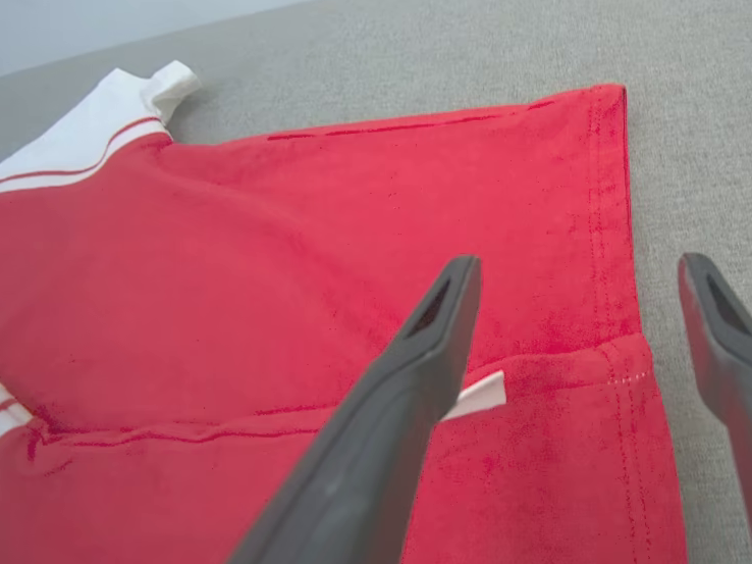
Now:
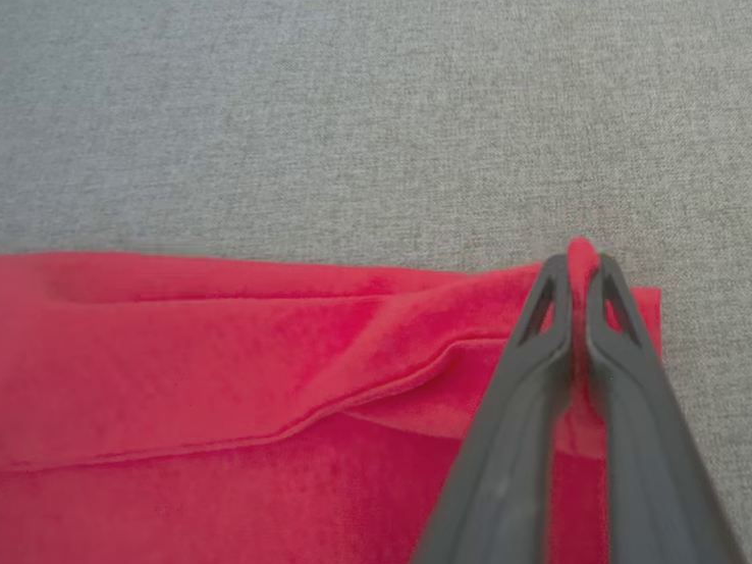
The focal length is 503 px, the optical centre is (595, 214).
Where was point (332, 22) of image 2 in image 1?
[443, 78]
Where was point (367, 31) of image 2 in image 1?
[465, 80]
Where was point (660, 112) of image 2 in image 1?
[645, 107]
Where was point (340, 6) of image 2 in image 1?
[448, 69]
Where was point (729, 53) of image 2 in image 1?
[689, 72]
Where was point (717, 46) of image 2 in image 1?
[682, 69]
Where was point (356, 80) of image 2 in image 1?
[459, 106]
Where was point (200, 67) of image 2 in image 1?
[365, 107]
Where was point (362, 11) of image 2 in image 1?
[461, 70]
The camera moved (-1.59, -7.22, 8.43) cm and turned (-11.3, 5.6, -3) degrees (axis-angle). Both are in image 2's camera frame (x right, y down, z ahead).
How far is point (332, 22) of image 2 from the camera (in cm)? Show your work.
In image 1: (443, 78)
Lens distortion: small
With the camera's turn undone = (443, 78) rotated by (11.3, -5.6, 3) degrees = (383, -54)
Disparity in y = -54 − 22 = -76 px
Pixels from centre = -54 − 214 = -268 px
Depth = (focal length × move down − pixels from centre × move ahead) ÷ disparity = (503 × (-7.22) − (-268) × 8.43) ÷ (-76) = (-3631.66 − (-2259.24)) ÷ (-76) = -1372.42 ÷ (-76) = 18.1 cm
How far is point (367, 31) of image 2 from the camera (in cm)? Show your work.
In image 1: (465, 80)
Lens distortion: small
With the camera's turn undone = (465, 80) rotated by (11.3, -5.6, 3) degrees = (409, -49)
Disparity in y = -49 − 31 = -80 px
Pixels from centre = -49 − 214 = -263 px
Depth = (focal length × move down − pixels from centre × move ahead) ÷ disparity = (503 × (-7.22) − (-263) × 8.43) ÷ (-80) = (-3631.66 − (-2217.09)) ÷ (-80) = -1414.57 ÷ (-80) = 17.7 cm
